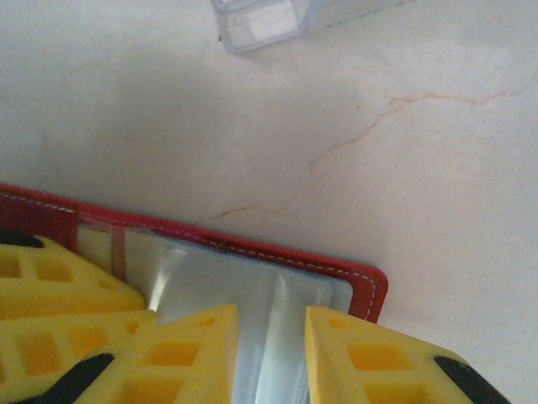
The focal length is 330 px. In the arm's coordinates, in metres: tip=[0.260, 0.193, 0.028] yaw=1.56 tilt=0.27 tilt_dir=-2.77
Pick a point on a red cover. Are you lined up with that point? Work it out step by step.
Red cover: pixel (30, 212)
Going straight down, the gripper lands at: (274, 308)
Gap right in the picture ~ -0.083 m
Gap up in the picture ~ 0.026 m
Picture right, in the arm's axes = (cos(yaw), sin(yaw)) = (cos(1.56), sin(1.56)) = (0.011, 1.000)
Picture up, in the arm's axes = (-sin(yaw), cos(yaw)) = (-1.000, 0.011)
Move = gap right * picture right + gap up * picture up = -0.083 * (0.011, 1.000) + 0.026 * (-1.000, 0.011) = (-0.027, -0.083) m
Goal = tip + move = (0.260, 0.193) + (-0.027, -0.083) = (0.233, 0.110) m
Distance to move = sqrt((-0.027)**2 + (-0.083)**2) = 0.087 m
Lined up (within 0.02 m)? 0.087 >= 0.02, so no
